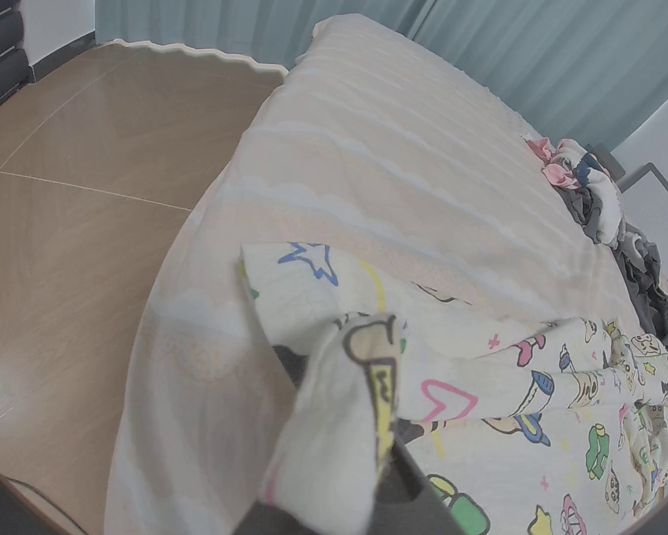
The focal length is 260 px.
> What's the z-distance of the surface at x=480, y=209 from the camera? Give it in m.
Depth: 0.222 metres.
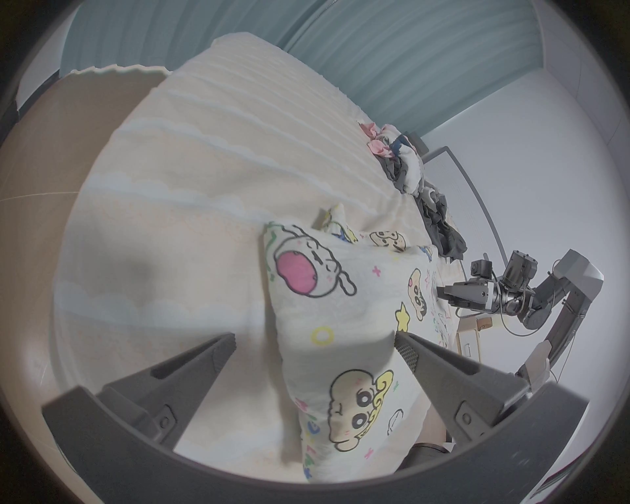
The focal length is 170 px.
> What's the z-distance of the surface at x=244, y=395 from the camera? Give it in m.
Depth: 0.074 metres.
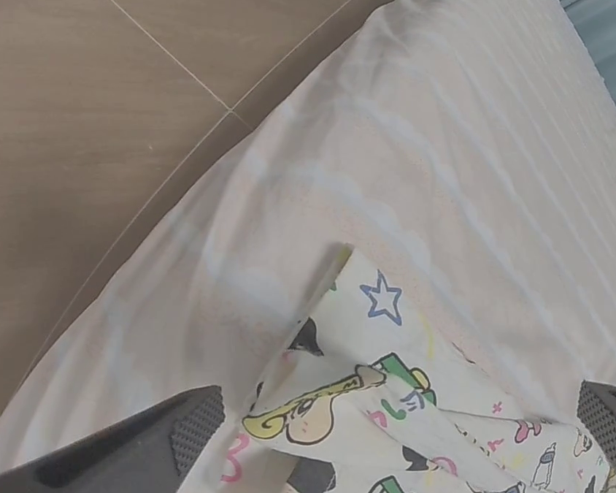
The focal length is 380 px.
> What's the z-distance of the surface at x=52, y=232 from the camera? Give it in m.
Depth: 0.488 metres.
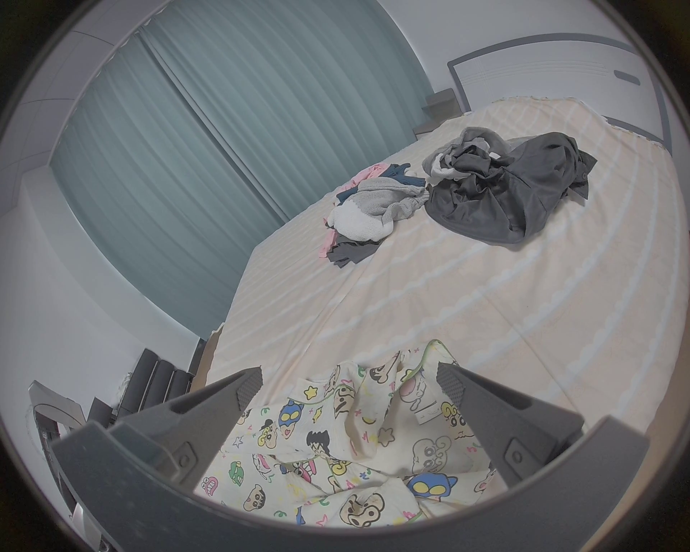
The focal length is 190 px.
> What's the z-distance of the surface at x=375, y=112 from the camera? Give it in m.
Depth: 1.141 metres.
